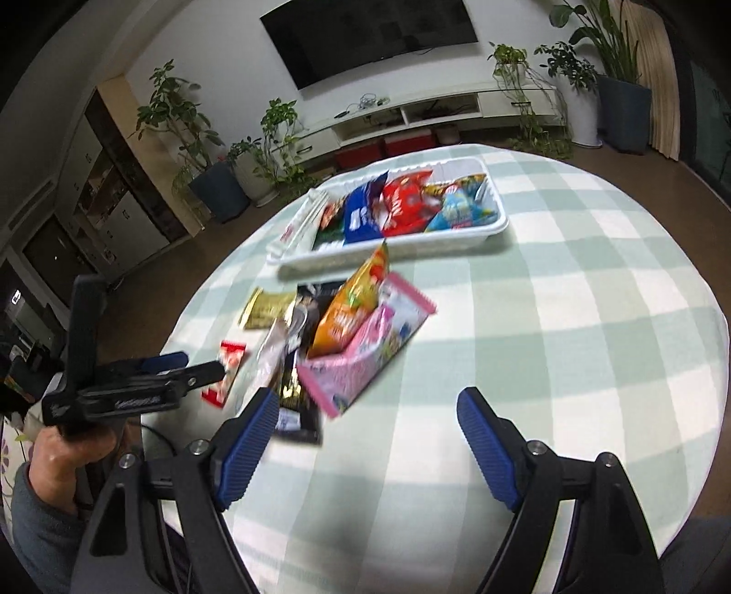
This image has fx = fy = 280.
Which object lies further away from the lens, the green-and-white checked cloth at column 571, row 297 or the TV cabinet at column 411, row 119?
the TV cabinet
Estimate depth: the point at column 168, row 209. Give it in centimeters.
approx. 232.2 centimeters
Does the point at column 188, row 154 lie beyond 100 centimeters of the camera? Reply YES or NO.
YES
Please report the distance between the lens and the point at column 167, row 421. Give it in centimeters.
approx. 24.6 centimeters
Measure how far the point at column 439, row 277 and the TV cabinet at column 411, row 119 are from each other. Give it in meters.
approx. 1.852 meters
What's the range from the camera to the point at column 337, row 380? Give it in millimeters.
approx. 188 millimeters
